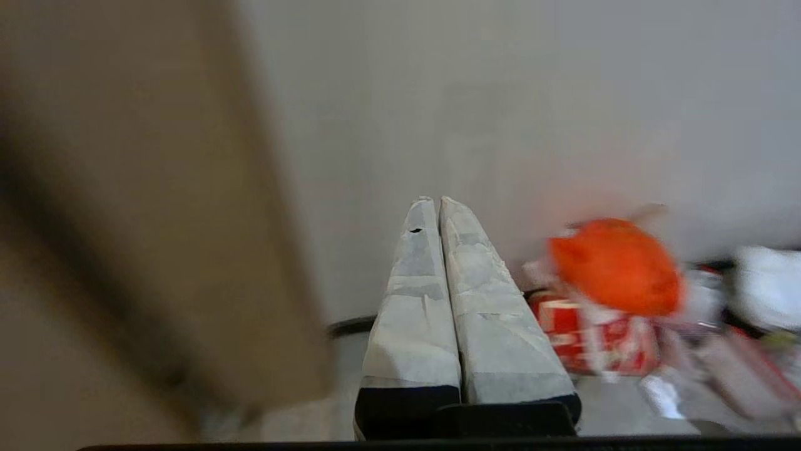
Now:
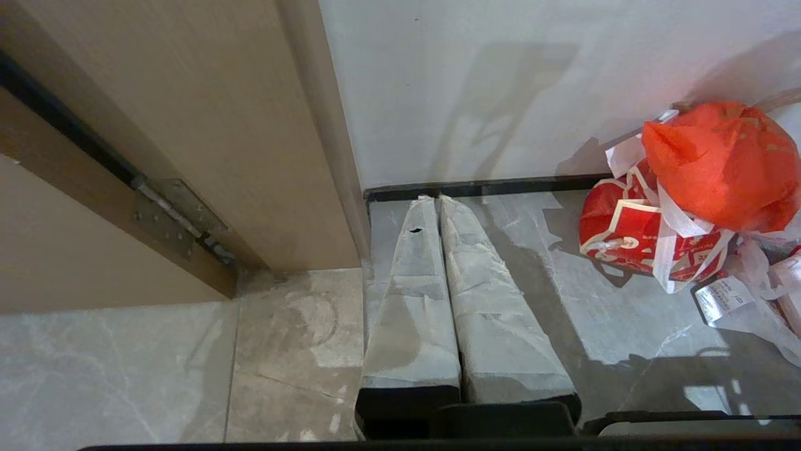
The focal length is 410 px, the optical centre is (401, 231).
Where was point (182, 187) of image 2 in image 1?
[164, 321]
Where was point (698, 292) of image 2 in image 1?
[641, 384]
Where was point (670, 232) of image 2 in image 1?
[591, 322]
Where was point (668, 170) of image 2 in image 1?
[573, 271]
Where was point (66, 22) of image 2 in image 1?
[106, 188]
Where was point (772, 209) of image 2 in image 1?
[662, 292]
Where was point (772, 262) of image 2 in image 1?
[691, 346]
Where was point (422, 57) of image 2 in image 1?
[365, 204]
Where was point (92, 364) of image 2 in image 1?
out of view
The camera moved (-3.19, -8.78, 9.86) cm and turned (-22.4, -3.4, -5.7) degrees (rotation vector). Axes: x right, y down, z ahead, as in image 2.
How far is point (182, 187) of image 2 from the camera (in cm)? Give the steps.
In image 1: (164, 321)
Lens distortion: small
Corrected for the turn = (164, 321) rotated by (22.4, 3.4, 5.7) degrees = (195, 136)
Parallax in y = 136 - 187 = -51 px
Pixels from centre = 136 - 231 = -95 px
Depth = (focal length * move down - pixels from centre * move ahead) / parallax = (410 * (-8.78) - (-95) * 9.86) / (-51) = (-3599.8 - (-936.7)) / (-51) = -2663.1 / (-51) = 52.2 cm
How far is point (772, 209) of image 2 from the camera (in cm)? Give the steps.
In image 1: (662, 292)
Lens distortion: small
Corrected for the turn = (662, 292) rotated by (22.4, 3.4, 5.7) degrees = (700, 157)
Parallax in x = 700 - 772 = -72 px
Pixels from centre = 700 - 401 = 299 px
Depth = (focal length * move right - pixels from centre * move ahead) / parallax = (410 * (-3.19) - 299 * 9.86) / (-72) = (-1307.9 - 2948.14) / (-72) = -4256.04 / (-72) = 59.1 cm
